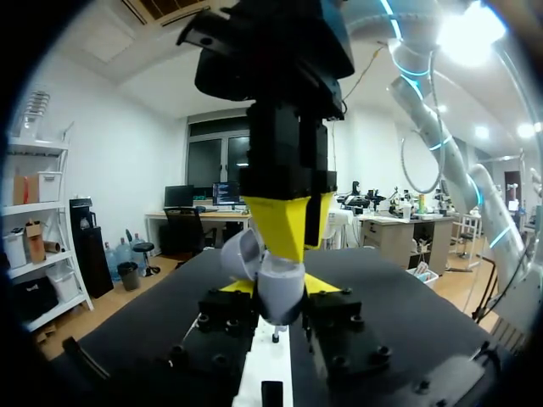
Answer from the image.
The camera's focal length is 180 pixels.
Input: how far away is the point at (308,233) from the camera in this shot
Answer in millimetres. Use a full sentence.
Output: Looking through the camera, the point at (308,233) is about 113 mm away.
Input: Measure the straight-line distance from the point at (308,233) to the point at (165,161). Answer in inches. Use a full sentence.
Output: The point at (308,233) and the point at (165,161) are 131.1 in apart.
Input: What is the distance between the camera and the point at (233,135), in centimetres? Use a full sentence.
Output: From where the picture was taken, the point at (233,135) is about 296.2 cm away.
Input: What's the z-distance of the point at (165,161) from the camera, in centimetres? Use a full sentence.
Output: The point at (165,161) is at a depth of 261.2 cm.
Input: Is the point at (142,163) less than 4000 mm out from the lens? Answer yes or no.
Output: Yes
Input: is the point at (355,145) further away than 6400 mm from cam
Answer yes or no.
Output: No
